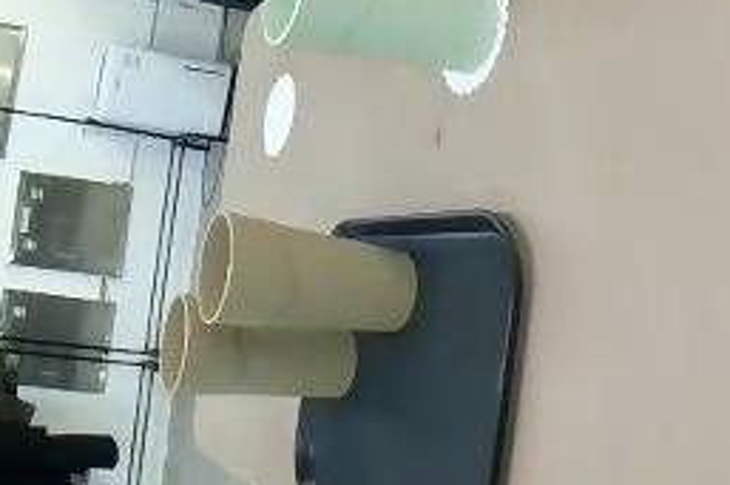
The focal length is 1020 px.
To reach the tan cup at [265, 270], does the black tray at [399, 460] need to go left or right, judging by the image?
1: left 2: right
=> 1
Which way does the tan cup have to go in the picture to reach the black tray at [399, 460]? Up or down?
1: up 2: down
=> 2
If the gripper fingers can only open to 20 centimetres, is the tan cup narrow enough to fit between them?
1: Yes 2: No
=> 1
